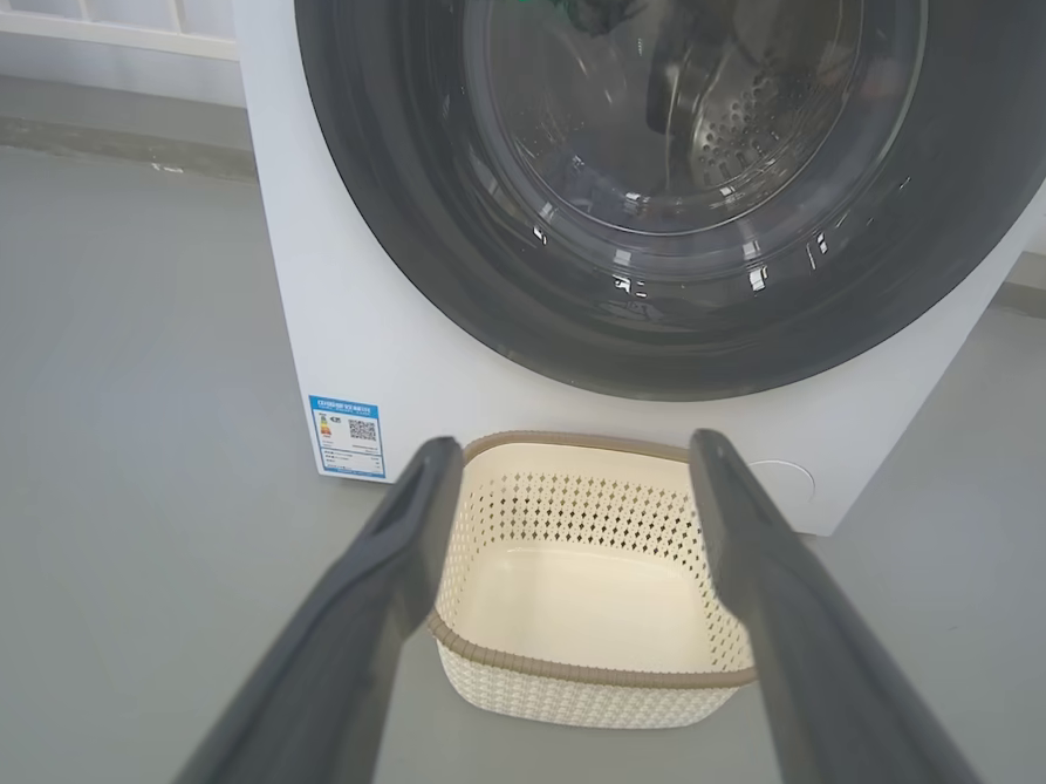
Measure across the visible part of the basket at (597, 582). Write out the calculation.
True size ≈ 22.9 cm
Endpoints: (585, 726), (609, 440)
Size in pixels = sqrt((609 - 585)^2 + (726 - 440)^2) = 287 px
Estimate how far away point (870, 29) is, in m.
0.353
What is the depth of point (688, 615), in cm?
54.4
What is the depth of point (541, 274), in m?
0.437
